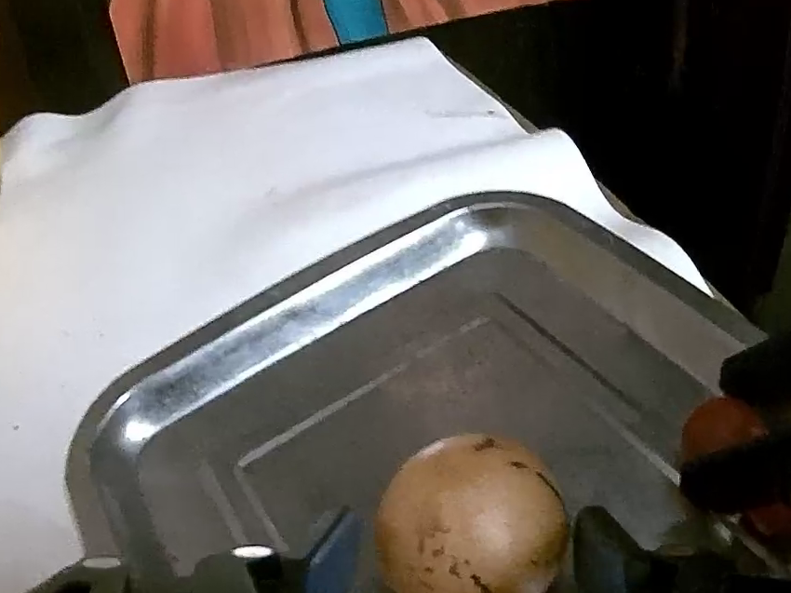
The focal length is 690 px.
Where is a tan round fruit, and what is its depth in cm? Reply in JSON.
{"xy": [471, 521], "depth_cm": 14.5}
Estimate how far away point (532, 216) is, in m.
0.26
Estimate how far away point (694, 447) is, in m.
0.18
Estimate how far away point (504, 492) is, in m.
0.15
